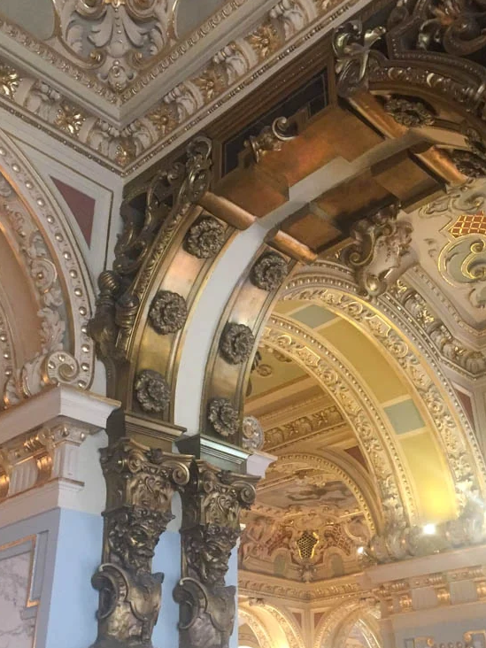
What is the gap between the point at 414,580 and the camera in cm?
651

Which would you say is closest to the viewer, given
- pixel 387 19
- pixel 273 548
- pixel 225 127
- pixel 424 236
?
pixel 387 19

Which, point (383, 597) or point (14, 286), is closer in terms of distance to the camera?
point (14, 286)

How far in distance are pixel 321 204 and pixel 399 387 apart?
289 centimetres

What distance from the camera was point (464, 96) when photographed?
292cm

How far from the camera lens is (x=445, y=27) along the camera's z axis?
3184mm

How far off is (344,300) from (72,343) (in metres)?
2.73

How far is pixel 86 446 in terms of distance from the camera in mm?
3770

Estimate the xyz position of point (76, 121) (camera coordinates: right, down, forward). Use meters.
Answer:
(-0.92, -1.12, 4.55)

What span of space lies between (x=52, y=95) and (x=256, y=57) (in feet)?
3.68

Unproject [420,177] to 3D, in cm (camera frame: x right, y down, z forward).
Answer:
(85, -70, 390)

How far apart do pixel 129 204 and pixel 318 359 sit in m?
2.59

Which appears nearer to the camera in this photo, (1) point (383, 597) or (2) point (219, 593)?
(2) point (219, 593)

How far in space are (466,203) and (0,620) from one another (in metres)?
4.29

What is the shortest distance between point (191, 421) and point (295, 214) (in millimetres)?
1222

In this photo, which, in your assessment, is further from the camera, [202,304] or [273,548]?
[273,548]

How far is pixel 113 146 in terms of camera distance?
4.71m

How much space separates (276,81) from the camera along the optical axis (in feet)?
13.0

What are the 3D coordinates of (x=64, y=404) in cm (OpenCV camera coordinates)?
(-80, 36, 367)

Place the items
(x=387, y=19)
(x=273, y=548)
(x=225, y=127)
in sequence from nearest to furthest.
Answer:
(x=387, y=19) < (x=225, y=127) < (x=273, y=548)

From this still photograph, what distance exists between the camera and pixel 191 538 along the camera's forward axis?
3.83 m

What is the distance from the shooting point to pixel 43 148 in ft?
14.3

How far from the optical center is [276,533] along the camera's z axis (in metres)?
13.4
